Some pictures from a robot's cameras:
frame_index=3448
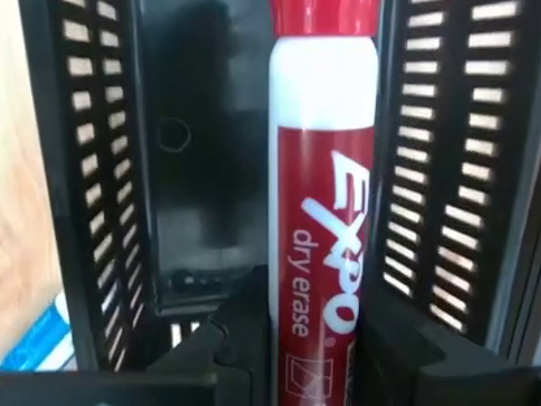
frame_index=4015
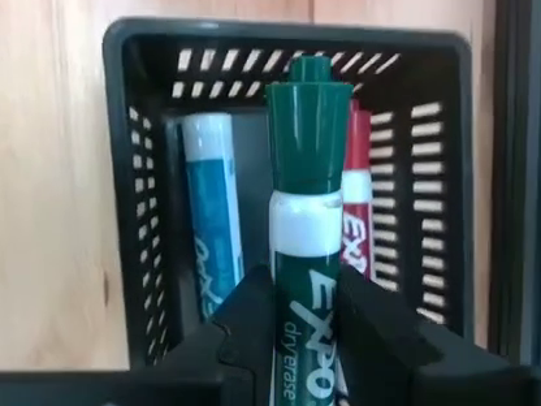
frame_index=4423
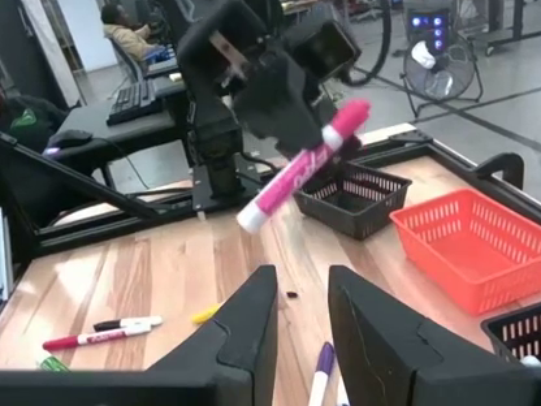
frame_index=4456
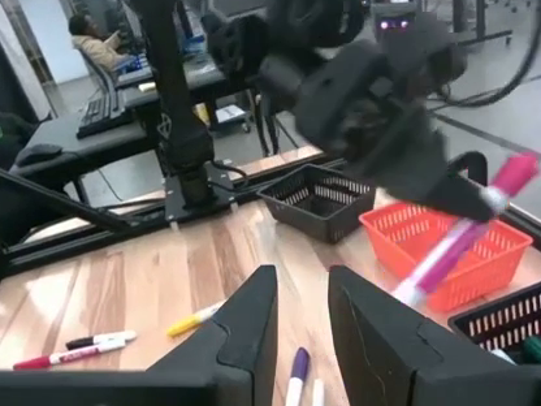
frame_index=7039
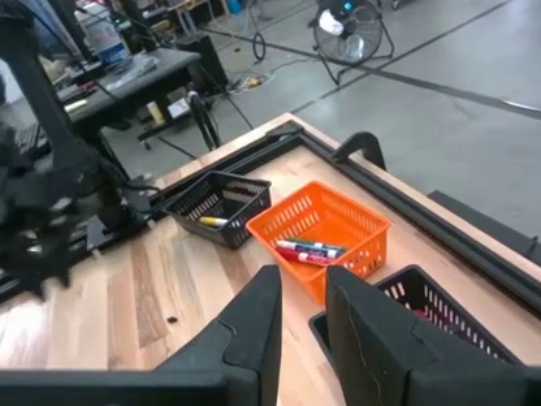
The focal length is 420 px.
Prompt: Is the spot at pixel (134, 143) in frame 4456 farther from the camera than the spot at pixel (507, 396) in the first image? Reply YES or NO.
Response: YES

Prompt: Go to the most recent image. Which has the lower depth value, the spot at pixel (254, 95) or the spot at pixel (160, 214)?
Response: the spot at pixel (160, 214)

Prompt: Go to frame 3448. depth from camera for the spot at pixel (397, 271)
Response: 0.152 meters

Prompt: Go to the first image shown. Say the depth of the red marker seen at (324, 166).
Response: 0.064 meters

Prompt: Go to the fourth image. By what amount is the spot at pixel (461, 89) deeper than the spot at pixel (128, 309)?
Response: 2.815 meters

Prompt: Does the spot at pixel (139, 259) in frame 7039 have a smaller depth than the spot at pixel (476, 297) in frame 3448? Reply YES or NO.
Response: NO

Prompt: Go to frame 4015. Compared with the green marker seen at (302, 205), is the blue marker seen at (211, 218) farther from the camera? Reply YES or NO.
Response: YES

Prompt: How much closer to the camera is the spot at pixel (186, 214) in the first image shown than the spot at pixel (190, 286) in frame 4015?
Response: 0.023 meters

